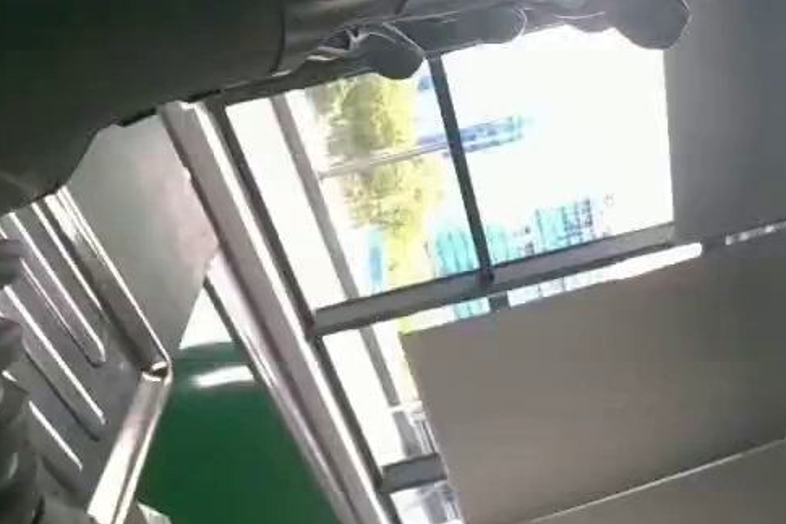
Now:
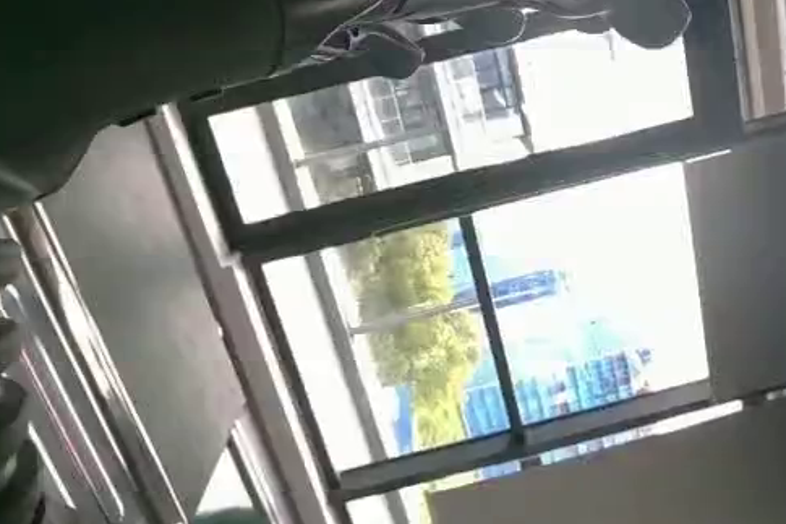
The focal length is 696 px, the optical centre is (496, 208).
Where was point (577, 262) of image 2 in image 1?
[544, 110]
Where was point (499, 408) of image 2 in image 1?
[468, 248]
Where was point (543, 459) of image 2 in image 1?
[511, 299]
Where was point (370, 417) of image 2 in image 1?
[341, 257]
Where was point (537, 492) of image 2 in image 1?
[506, 333]
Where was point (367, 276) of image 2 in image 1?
[334, 119]
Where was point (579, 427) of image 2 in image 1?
[544, 267]
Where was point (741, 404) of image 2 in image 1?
[700, 248]
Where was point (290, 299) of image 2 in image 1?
[257, 143]
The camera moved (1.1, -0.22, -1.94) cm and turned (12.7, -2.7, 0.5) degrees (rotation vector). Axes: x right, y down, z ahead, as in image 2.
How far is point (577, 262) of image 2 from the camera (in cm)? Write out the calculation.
In image 1: (544, 110)
Lens distortion: small
Without the rotation = (544, 110) rotated by (-12.7, 2.7, -0.5) degrees = (577, 264)
Shift in y = 264 - 262 = 2 px, too small to triangulate
Estimated depth ~ 285.6 cm
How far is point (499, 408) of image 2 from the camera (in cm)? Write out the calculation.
In image 1: (468, 248)
Lens distortion: small
Without the rotation = (468, 248) rotated by (-12.7, 2.7, -0.5) degrees = (502, 407)
Shift in x = 502 - 499 = 3 px, too small to triangulate
Estimated depth ~ 299.9 cm
